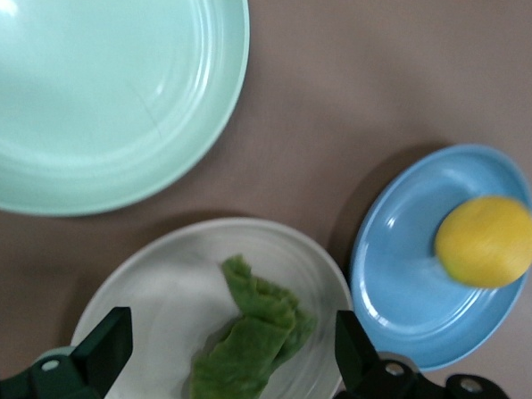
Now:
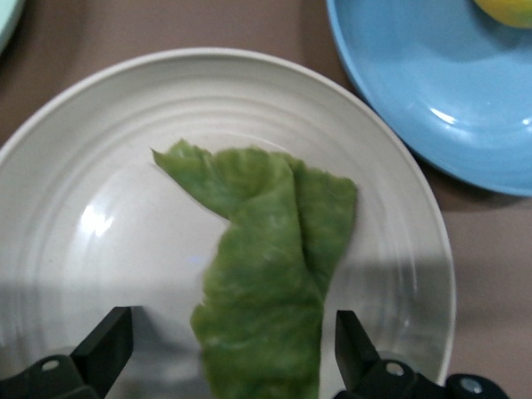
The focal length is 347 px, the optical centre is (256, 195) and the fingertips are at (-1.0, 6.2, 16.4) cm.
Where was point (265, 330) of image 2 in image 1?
[233, 383]
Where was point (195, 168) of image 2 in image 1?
[242, 283]
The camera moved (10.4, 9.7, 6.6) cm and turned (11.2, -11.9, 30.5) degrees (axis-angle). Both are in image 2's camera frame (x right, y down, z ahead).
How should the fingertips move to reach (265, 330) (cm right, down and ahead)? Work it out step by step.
In image 1: (233, 383)
Lens distortion: small
Corrected for the turn = (233, 383) rotated by (-11.2, 11.9, -30.5) degrees = (442, 451)
Disparity in x = 442 - 265 = 177 px
Pixels from centre = 442 - 256 = 186 px
Depth = (focal length · move right - pixels from centre · move ahead) / disparity = (347 · 10.4 - 186 · 6.6) / 177 = (3608.8 - 1227.6) / 177 = 2381.2 / 177 = 13.5 cm
Right of the camera = (x - centre x) · depth / focal length = (265 - 256) · 13.5 / 347 = 0.4 cm
Down from the camera = (y - centre y) · depth / focal length = (330 - 195) · 13.5 / 347 = 5.3 cm
Offset = (right, down, depth) - fingertips = (0.4, 5.3, 13.5) - (-1.0, 6.2, 16.4) = (1.4, -0.9, -2.9) cm
Is that point where the fingertips would close? maybe
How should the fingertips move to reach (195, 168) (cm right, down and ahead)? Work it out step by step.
In image 1: (242, 283)
Lens distortion: small
Corrected for the turn = (242, 283) rotated by (-11.2, 11.9, -30.5) degrees = (384, 335)
Disparity in x = 384 - 195 = 189 px
Pixels from centre = 384 - 256 = 128 px
Depth = (focal length · move right - pixels from centre · move ahead) / disparity = (347 · 10.4 - 128 · 6.6) / 189 = (3608.8 - 844.8) / 189 = 2764 / 189 = 14.6 cm
Right of the camera = (x - centre x) · depth / focal length = (195 - 256) · 14.6 / 347 = -2.6 cm
Down from the camera = (y - centre y) · depth / focal length = (168 - 195) · 14.6 / 347 = -1.1 cm
Offset = (right, down, depth) - fingertips = (-2.6, -1.1, 14.6) - (-1.0, 6.2, 16.4) = (-1.6, -7.3, -1.8) cm
Is that point where the fingertips would close? no
